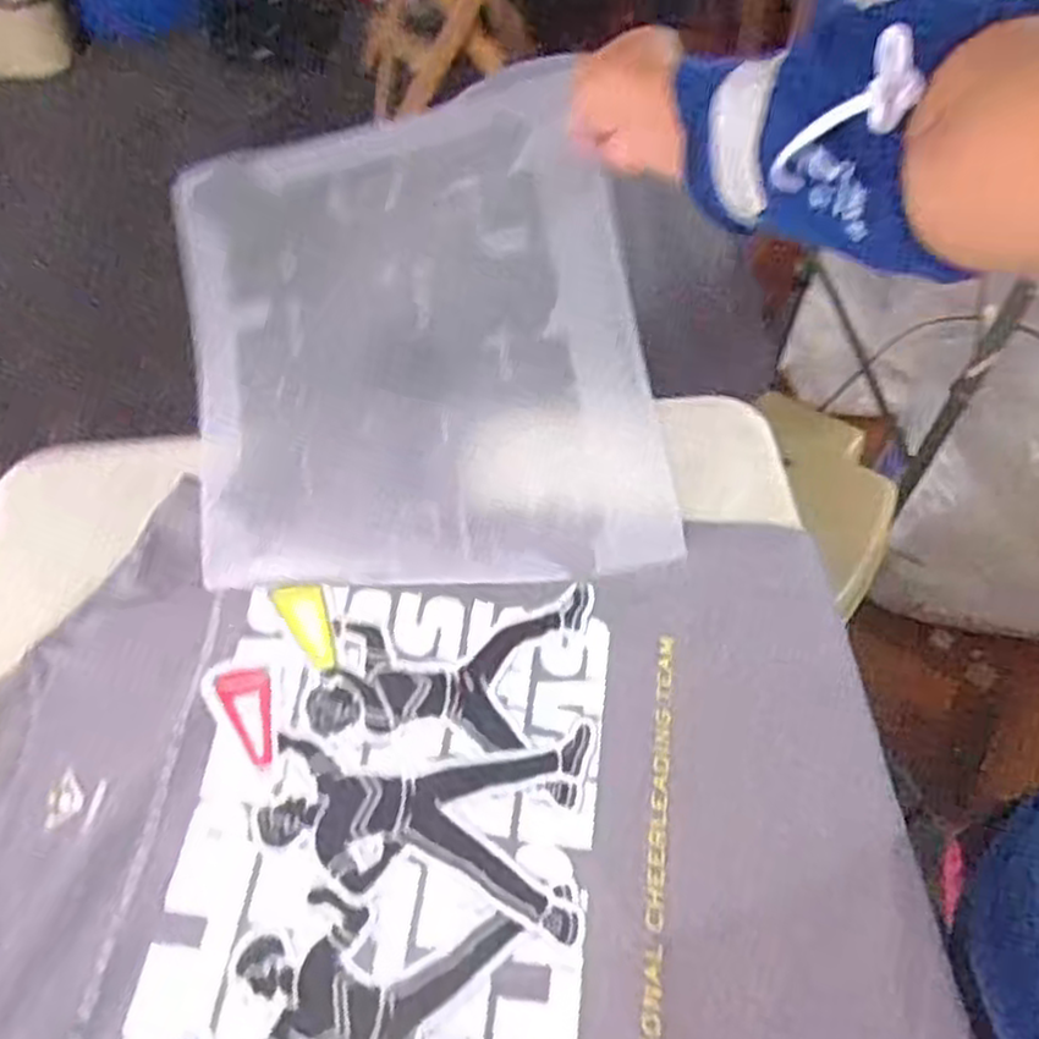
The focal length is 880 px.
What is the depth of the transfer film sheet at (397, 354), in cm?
62.5
